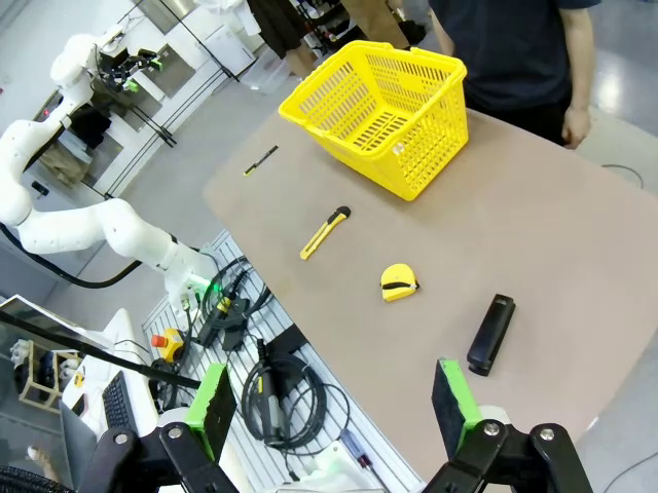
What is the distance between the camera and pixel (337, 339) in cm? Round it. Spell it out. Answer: sixty-six centimetres
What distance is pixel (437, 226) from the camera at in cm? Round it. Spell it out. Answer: sixty-six centimetres
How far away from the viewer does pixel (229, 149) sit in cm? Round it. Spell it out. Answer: three hundred eleven centimetres
